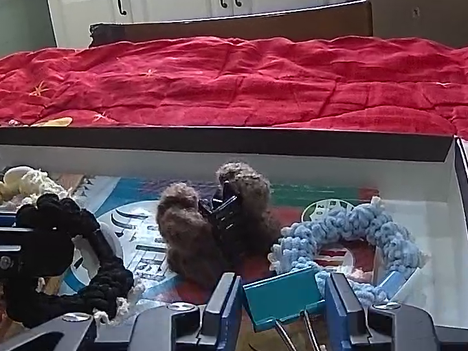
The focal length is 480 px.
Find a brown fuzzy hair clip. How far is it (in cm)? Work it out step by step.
Pixel: (210, 235)
Endpoints: (167, 245), (268, 207)
Span in pixels = sqrt((268 - 167)^2 + (245 - 207)^2) = 108 px
Real span: about 4.6 cm
Distance from the camera = focal length * real span / span in pixels = 480 * 4.6 / 108 = 20.4 cm
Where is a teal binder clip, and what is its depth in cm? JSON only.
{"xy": [281, 299], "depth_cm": 13.0}
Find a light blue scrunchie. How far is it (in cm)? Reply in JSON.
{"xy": [368, 223], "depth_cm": 21.3}
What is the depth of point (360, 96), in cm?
39.2
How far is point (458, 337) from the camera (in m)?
0.085
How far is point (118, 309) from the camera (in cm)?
16.5
